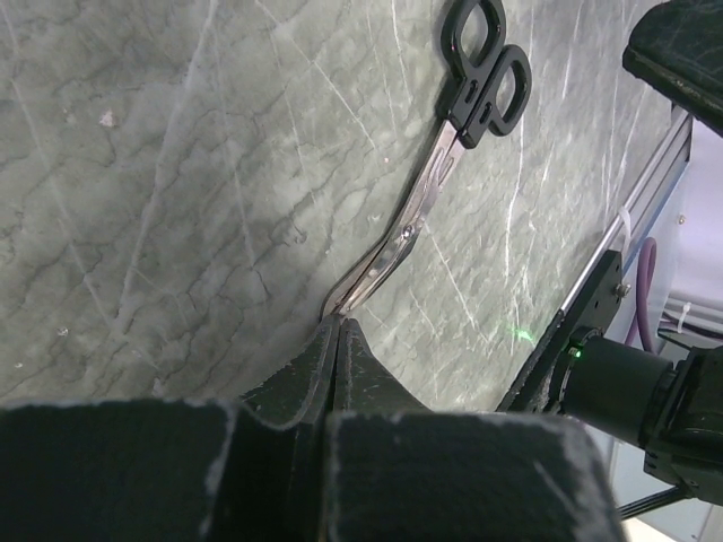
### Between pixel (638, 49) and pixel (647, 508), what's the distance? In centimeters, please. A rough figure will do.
27 cm

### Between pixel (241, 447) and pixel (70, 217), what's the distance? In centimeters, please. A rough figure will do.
8 cm

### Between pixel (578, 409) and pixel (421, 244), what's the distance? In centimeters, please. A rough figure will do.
20 cm

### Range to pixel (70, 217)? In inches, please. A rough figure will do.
4 in

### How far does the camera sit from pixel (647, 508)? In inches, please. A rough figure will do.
11 in

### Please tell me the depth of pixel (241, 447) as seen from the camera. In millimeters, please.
38 mm

